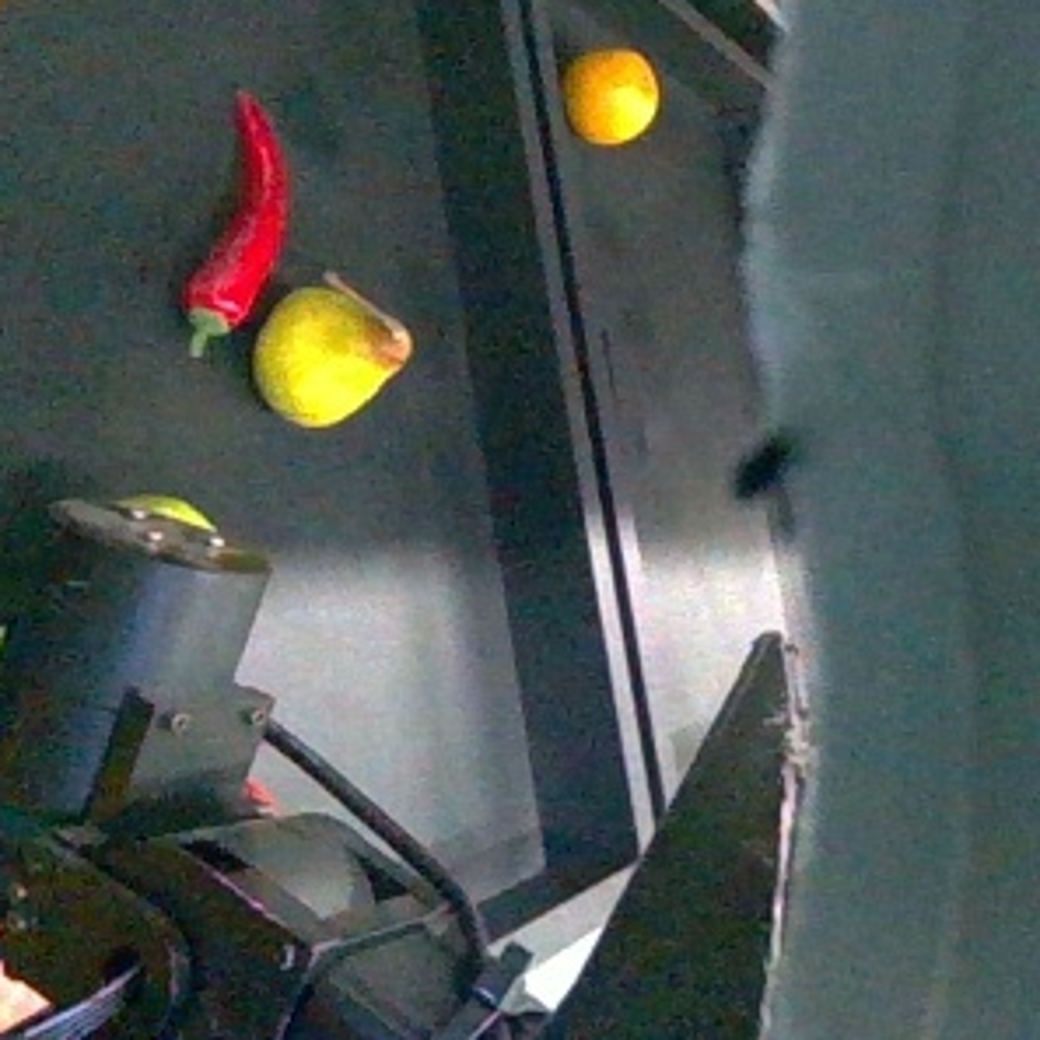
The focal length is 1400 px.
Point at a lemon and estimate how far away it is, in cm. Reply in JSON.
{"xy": [614, 92], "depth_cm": 107.9}
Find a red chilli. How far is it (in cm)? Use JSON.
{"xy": [225, 292], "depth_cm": 66.0}
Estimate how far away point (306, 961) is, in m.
0.330
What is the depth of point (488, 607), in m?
0.837
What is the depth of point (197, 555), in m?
0.405
